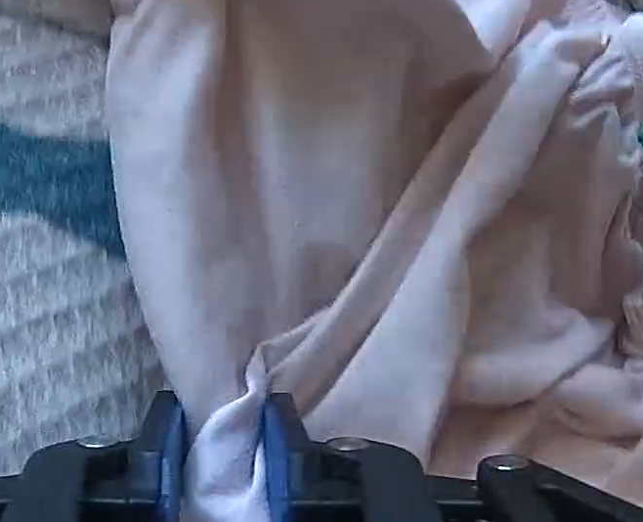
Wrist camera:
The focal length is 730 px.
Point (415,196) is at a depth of 16.8 cm.
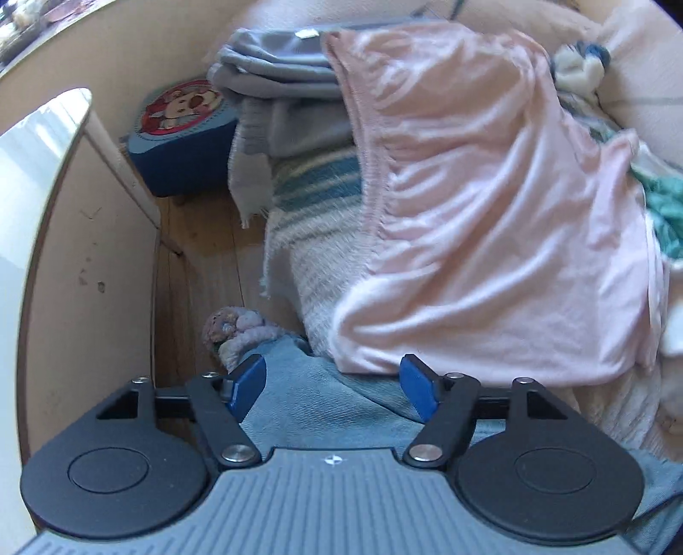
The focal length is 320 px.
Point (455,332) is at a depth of 20.6 cm.
